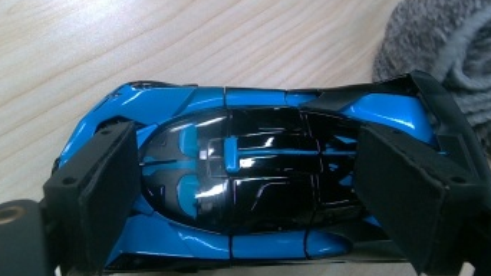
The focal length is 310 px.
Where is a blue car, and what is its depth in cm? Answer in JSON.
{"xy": [247, 200], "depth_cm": 8.5}
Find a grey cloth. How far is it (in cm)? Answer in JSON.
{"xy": [480, 55], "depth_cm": 12.0}
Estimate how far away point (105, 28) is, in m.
0.161
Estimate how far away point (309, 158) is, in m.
0.088
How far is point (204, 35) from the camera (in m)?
0.164
